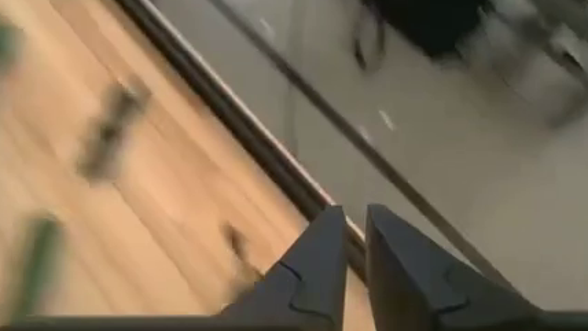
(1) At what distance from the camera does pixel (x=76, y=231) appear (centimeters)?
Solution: About 36.8 cm from the camera.
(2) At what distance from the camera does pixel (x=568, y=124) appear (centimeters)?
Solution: About 235.1 cm from the camera.
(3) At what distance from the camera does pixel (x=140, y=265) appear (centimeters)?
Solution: About 36.8 cm from the camera.
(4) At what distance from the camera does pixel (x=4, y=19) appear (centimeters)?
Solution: About 47.7 cm from the camera.
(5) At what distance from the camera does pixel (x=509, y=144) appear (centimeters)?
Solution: About 215.8 cm from the camera.
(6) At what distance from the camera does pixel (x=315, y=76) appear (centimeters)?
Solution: About 200.1 cm from the camera.
